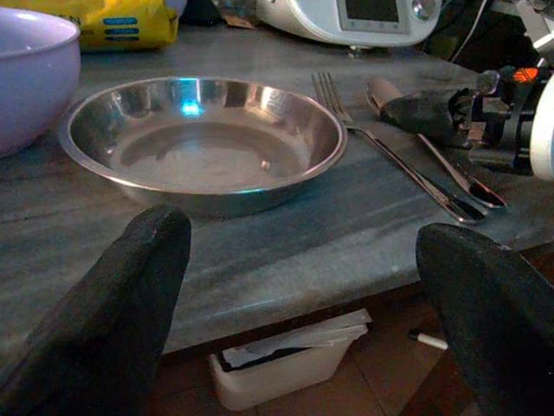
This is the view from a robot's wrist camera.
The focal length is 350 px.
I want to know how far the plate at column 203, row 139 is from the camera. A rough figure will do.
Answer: Its depth is about 23 centimetres.
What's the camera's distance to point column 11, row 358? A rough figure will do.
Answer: Roughly 11 centimetres from the viewpoint.
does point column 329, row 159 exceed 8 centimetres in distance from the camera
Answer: yes
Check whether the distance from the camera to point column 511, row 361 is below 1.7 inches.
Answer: no
